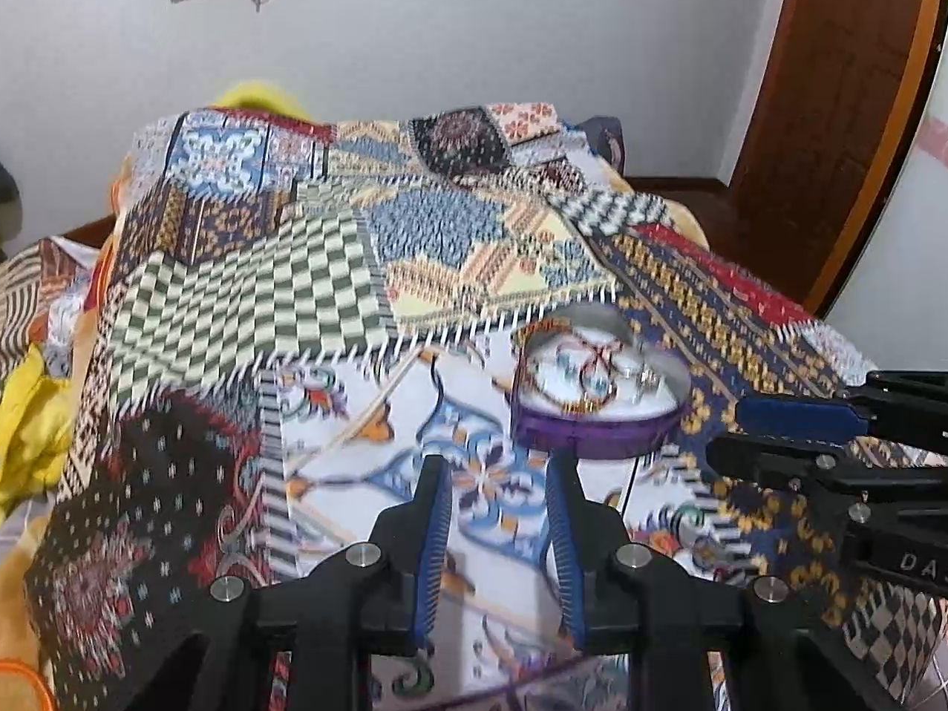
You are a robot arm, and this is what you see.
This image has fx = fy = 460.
Input: Determine the physical width of the purple heart-shaped box. Use inches.
Output: 3.6
Input: Which has the larger depth value, the purple heart-shaped box or the patchwork bedspread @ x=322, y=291?
Output: patchwork bedspread
